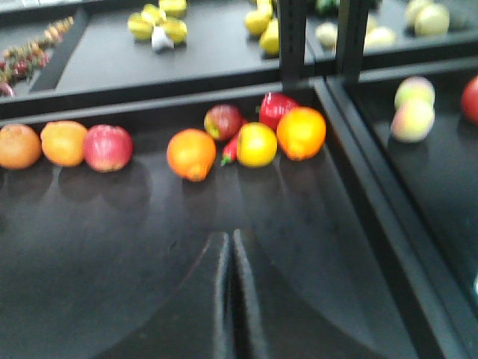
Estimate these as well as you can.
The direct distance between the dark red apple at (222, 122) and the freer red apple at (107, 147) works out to 22.9 centimetres.
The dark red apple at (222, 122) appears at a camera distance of 75.0 centimetres.
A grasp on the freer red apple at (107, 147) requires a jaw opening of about 9.3 centimetres.
